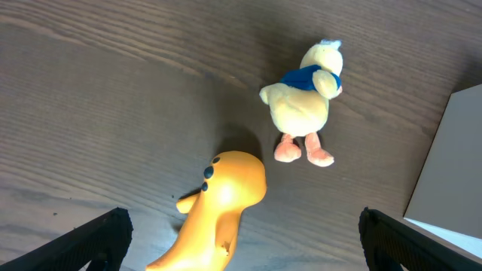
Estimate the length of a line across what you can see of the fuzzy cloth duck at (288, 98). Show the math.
Real size ≈ 8.3 cm
Edge pixels: (260, 96), (328, 103)
Size in pixels = √((328 − 260)² + (103 − 96)²) = 68 px
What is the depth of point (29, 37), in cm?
30.9
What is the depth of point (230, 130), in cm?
31.1
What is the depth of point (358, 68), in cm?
33.4
